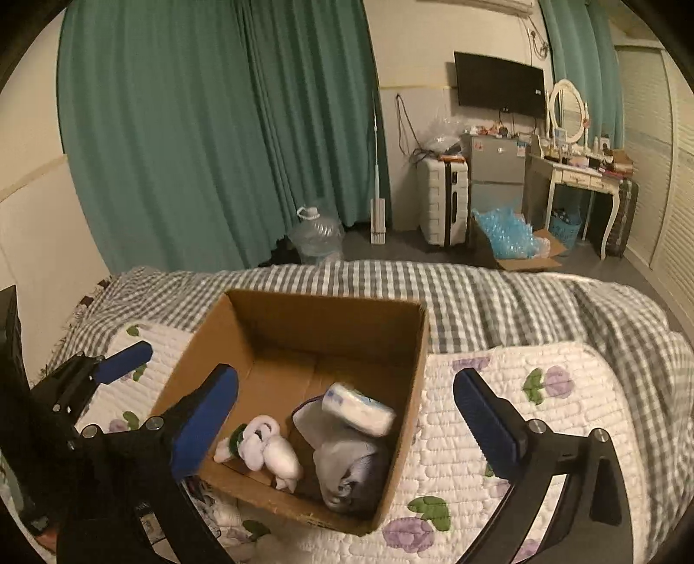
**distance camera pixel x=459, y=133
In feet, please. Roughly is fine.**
5 feet

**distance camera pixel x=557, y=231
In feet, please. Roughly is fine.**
5 feet

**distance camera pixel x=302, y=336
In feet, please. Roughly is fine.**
1 foot

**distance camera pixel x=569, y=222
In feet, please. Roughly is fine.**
5 feet

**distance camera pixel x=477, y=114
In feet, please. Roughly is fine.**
5 feet

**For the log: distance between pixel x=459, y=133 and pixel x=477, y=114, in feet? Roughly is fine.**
1 foot

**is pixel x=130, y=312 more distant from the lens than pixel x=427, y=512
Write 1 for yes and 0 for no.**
1

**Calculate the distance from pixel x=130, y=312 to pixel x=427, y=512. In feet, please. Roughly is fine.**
2 feet

